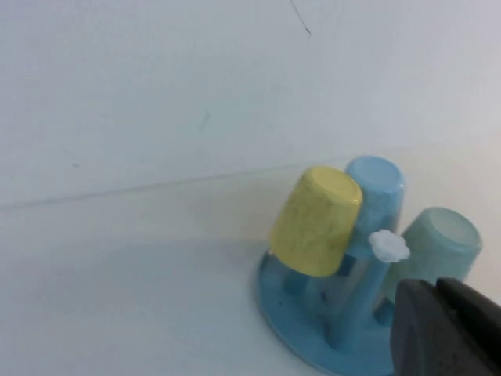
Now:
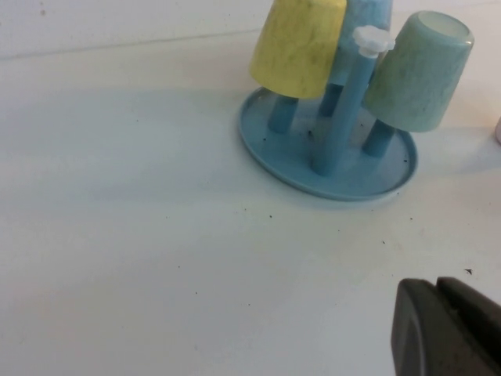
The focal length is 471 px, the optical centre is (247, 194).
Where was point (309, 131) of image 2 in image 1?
[323, 293]
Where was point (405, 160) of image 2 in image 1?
hidden
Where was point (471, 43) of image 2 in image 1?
[480, 246]
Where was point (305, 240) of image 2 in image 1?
out of view
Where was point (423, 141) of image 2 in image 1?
hidden
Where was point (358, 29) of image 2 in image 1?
[375, 235]
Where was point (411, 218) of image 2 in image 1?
out of view
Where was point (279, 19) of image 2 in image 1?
[301, 211]
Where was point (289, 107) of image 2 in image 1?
[305, 275]
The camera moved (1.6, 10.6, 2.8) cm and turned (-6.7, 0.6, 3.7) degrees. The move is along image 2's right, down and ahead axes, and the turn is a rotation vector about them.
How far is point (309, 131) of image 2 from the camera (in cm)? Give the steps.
In image 1: (323, 293)
Lens distortion: small
Without the rotation = (323, 293) rotated by (6.7, -0.6, -3.7) degrees = (321, 232)
Parallax in y = 232 - 131 = 101 px
Pixels from centre = 232 - 194 = 38 px
Depth = (focal length × move down - pixels from centre × move ahead) / parallax = (471 × 10.6 - 38 × 2.8) / 101 = (4992.6 - 106.4) / 101 = 4886.2 / 101 = 48.4 cm
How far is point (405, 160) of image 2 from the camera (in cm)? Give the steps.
In image 1: hidden, so can't triangulate
Depth ≈ 49.6 cm
